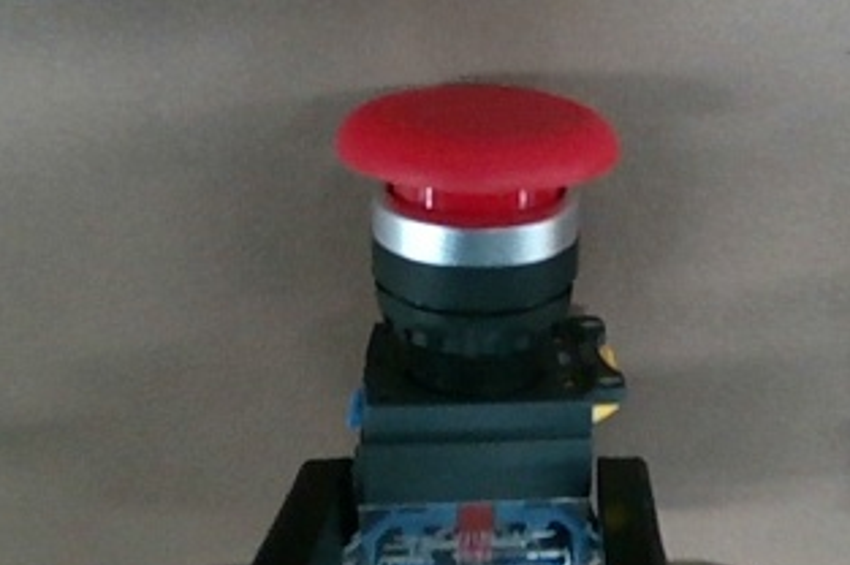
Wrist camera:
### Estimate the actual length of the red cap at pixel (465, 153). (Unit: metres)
0.038

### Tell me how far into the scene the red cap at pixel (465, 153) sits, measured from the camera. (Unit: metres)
0.140

